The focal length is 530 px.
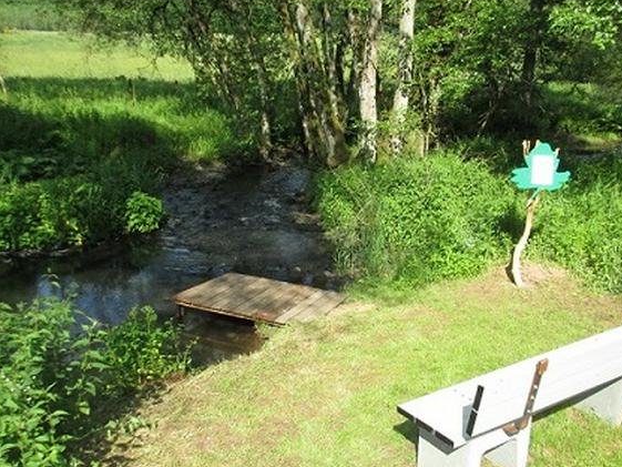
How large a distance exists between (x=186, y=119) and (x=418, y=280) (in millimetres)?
13123

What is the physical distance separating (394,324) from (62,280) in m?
6.20

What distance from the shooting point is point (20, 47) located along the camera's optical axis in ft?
130

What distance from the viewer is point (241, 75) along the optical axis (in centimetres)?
1725

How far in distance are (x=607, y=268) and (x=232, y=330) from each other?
16.6 ft

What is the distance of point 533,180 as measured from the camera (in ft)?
20.7

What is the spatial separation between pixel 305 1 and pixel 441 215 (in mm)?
6349

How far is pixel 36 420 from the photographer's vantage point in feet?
9.20

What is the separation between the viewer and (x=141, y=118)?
17.3 meters

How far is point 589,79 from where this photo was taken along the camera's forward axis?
1731 cm

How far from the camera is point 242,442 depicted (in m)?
4.16

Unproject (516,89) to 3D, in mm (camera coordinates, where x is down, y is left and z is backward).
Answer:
(-4126, -5897, -15264)

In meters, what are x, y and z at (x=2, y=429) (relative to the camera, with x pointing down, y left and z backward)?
(1.00, 1.57, -2.76)

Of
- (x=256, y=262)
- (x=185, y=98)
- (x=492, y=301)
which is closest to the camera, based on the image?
(x=492, y=301)

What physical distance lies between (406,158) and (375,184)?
1689 millimetres

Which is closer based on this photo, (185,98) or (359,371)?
(359,371)

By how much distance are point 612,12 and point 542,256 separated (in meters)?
3.55

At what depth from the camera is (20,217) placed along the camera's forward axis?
10490mm

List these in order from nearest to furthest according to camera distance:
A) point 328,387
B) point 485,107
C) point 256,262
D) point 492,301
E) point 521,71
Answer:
point 328,387 → point 492,301 → point 256,262 → point 521,71 → point 485,107

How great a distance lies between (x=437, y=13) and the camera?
41.5 ft

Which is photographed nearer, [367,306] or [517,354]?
[517,354]

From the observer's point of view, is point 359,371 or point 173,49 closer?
point 359,371

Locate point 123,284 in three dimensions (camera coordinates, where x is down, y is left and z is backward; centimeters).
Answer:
(87, 315, -916)
